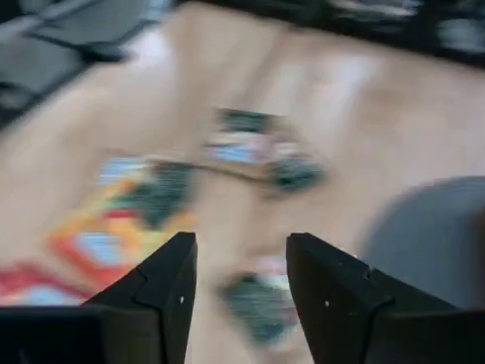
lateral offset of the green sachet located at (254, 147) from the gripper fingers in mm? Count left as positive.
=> -29
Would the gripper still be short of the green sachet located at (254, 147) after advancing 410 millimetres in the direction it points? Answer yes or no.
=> no
